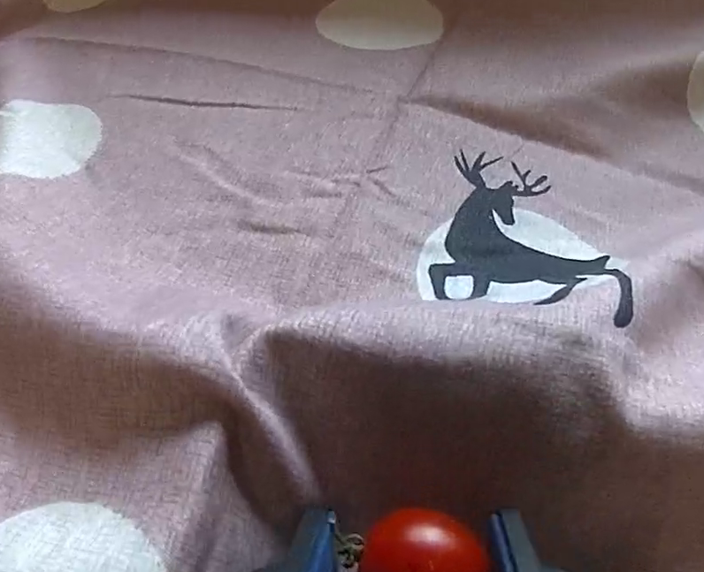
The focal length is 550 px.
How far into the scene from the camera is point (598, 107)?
0.743 ft

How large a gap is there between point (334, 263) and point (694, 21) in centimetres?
26.6

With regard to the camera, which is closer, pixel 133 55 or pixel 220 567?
pixel 220 567

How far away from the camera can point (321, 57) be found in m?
0.249

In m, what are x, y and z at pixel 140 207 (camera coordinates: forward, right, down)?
(0.178, -0.073, -0.029)

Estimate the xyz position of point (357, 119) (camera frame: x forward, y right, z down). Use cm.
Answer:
(21.6, 0.1, -6.9)

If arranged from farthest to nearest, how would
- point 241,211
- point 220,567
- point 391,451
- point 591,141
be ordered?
point 591,141 → point 241,211 → point 391,451 → point 220,567

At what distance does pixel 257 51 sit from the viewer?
0.819 feet

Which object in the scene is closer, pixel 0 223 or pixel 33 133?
pixel 0 223

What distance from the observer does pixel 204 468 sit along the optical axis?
3.82 inches

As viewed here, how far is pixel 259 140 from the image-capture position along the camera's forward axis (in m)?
0.204

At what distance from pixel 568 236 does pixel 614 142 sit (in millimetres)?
72

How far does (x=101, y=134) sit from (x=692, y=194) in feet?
0.836

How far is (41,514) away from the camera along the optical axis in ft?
0.319

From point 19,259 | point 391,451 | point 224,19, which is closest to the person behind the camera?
point 391,451

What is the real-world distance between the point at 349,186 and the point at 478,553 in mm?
130

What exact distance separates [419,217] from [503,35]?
0.151m

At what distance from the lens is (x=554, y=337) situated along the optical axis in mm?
115

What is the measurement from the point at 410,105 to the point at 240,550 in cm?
18.8

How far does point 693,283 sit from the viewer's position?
148 mm

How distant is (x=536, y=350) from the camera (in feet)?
0.372

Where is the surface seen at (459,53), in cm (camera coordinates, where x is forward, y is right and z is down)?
(25.6, 5.0, -12.1)

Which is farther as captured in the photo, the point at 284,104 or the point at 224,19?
the point at 224,19
